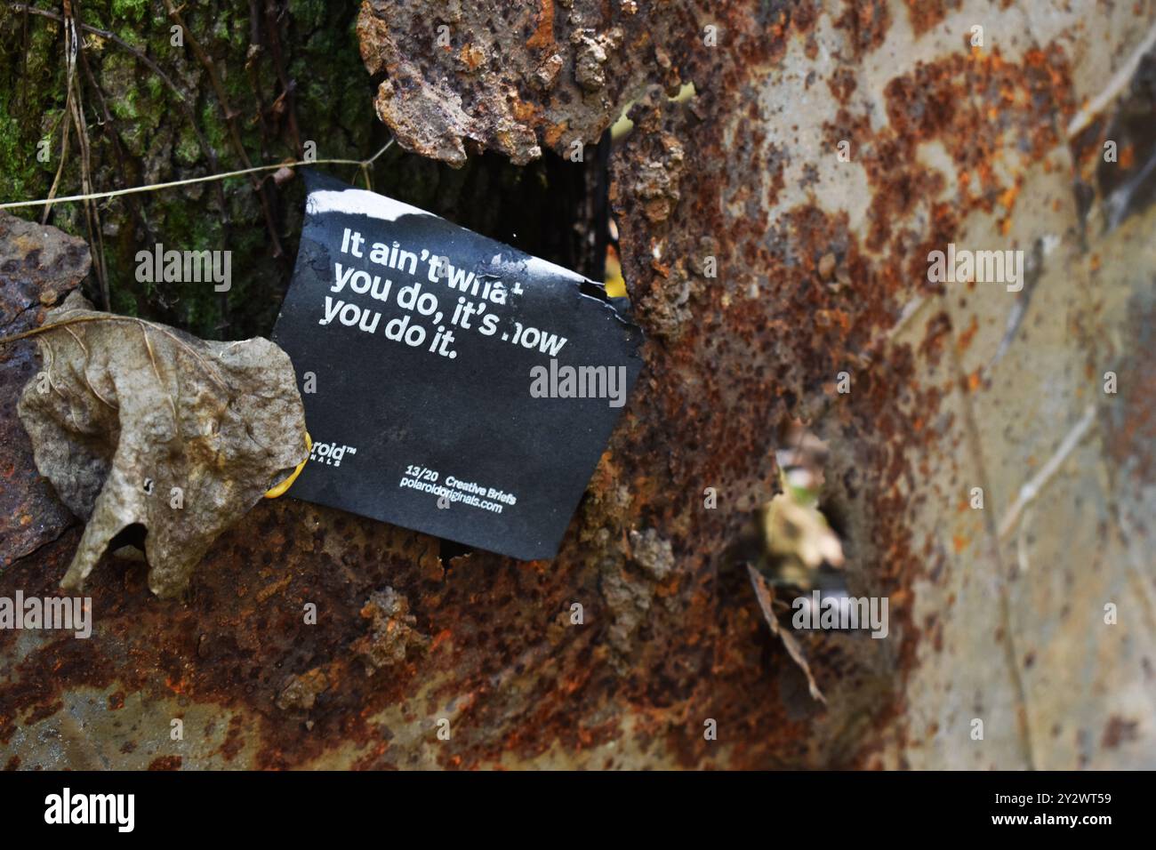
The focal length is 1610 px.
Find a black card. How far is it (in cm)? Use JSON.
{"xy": [450, 372], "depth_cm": 49.0}
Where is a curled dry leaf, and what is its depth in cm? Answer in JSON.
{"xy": [781, 631], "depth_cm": 56.2}
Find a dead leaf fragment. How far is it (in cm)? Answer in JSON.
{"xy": [156, 434], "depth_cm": 44.7}
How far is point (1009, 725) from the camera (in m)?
0.67
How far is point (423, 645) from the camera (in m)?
0.51
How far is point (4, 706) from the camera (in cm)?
46.6
